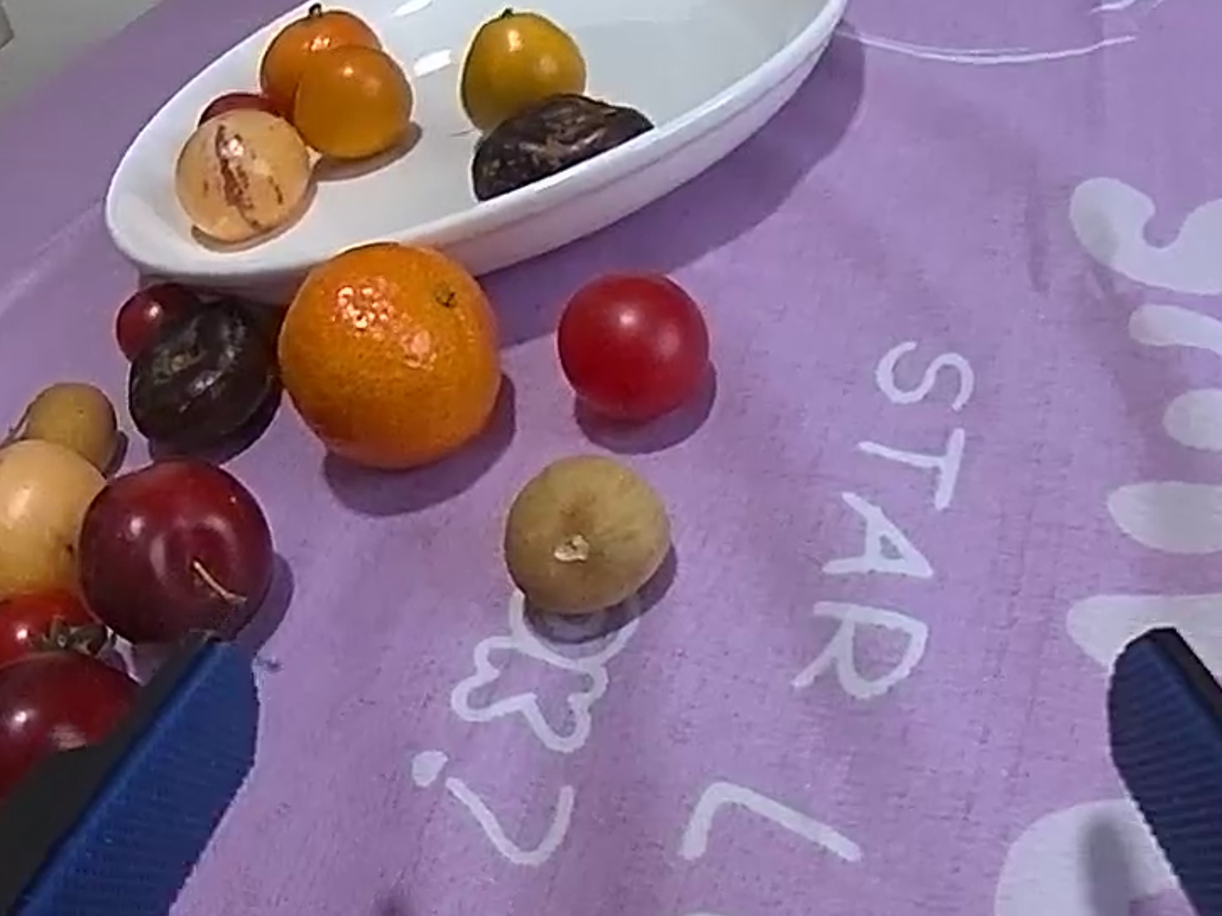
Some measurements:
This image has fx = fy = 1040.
> Can you estimate how wide the small beige fruit seen at (589,534) actually is?
[A] 0.051 m
[B] 0.029 m
[B] 0.029 m
